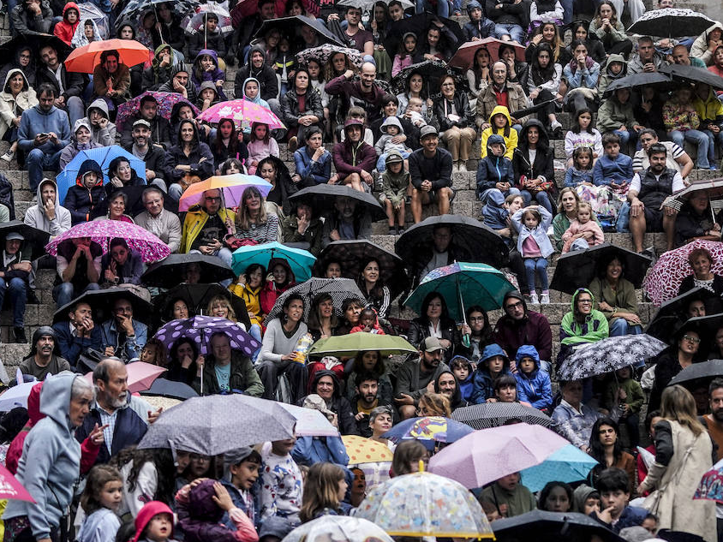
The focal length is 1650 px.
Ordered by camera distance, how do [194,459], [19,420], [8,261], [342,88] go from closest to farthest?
[194,459]
[19,420]
[8,261]
[342,88]

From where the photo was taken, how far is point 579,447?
14282 mm

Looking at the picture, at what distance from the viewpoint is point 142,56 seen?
2164 cm

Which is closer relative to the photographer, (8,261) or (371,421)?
(371,421)

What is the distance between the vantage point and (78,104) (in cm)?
2084

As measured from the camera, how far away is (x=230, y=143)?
20.1 metres

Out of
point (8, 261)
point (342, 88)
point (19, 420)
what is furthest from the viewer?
point (342, 88)

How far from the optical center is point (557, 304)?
1801 cm

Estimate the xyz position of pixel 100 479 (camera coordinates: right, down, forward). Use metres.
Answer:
(-1.56, 1.25, 9.84)

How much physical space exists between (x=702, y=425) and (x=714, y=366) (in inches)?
72.3

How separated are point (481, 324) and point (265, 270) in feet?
7.75

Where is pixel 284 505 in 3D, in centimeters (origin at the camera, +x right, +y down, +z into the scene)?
(-51, 157, 1108)

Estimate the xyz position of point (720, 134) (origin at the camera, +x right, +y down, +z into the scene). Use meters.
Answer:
(4.46, -1.69, 20.68)

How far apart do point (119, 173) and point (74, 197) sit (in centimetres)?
57

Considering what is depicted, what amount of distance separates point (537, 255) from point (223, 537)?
891cm

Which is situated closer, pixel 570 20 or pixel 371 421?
pixel 371 421

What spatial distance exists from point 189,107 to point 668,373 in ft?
24.5

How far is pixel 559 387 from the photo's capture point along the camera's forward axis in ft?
53.0

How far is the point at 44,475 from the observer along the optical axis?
32.4ft

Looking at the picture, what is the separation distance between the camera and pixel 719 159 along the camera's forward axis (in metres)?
20.6

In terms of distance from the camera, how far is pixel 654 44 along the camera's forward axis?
22.7m

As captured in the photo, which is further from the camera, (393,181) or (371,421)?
(393,181)

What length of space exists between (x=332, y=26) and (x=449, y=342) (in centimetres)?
842
